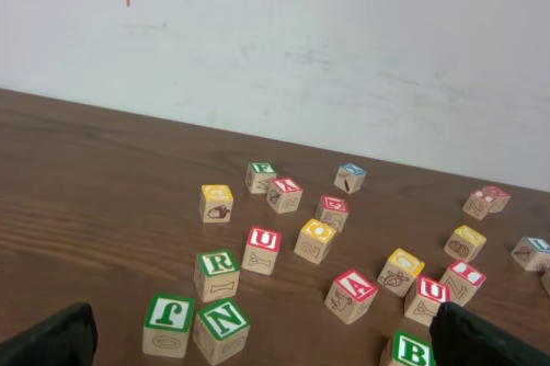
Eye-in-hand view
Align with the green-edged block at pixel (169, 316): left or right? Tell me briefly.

Left!

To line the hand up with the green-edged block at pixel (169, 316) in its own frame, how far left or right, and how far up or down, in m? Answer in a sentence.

It's 0.063 metres left and 0.111 metres down in the gripper's frame.

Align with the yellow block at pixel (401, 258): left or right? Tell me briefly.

Right!

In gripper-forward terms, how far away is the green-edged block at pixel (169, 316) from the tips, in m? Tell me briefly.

Roughly 0.115 metres.

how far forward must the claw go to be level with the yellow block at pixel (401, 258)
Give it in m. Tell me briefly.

0.221 metres in the pointing direction.

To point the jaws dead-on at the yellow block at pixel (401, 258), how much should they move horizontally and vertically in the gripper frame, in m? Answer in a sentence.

The in-plane displacement from the gripper axis to the yellow block at pixel (401, 258) amounts to 0.140 metres right and 0.137 metres down.

